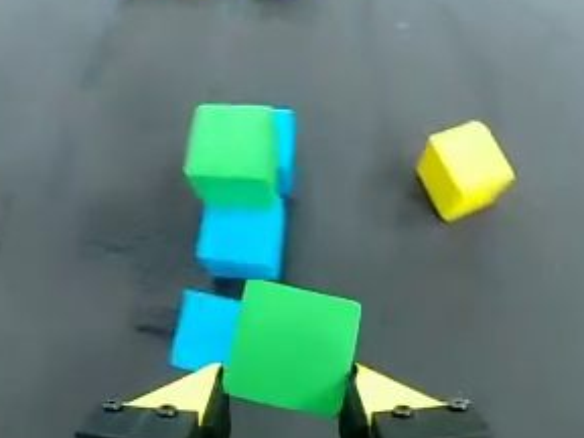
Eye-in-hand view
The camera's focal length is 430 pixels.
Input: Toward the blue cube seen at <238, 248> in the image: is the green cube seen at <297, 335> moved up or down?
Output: Up.
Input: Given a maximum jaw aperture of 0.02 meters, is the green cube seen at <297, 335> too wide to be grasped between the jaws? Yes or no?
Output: Yes.
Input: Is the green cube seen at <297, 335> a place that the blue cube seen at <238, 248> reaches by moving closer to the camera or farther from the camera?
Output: Closer.
